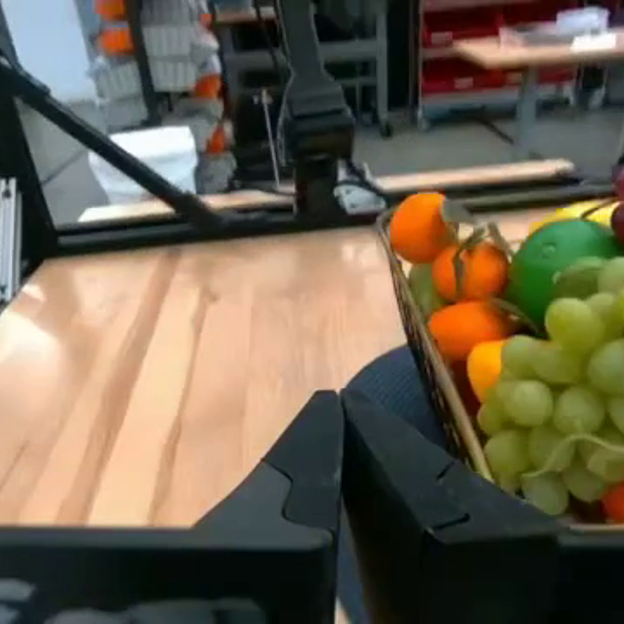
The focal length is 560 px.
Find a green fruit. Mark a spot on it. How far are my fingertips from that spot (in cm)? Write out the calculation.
Where the fingertips would meet: pixel (335, 410), depth ≈ 10.9 cm
Green fruit: pixel (569, 241), depth ≈ 27.8 cm
Forward = object depth - fingertip depth = 27.8 - 10.9 = 16.9 cm
Right of the fingertips ≈ 13.3 cm
Down from the fingertips ≈ -5.5 cm
Distance = sqrt(forward^2 + right^2 + down^2) = sqrt(16.9^2 + 13.3^2 + (-5.5)^2) = 22.2 cm
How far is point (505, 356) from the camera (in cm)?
23.4
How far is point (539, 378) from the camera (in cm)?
21.7
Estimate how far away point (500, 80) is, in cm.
416.7
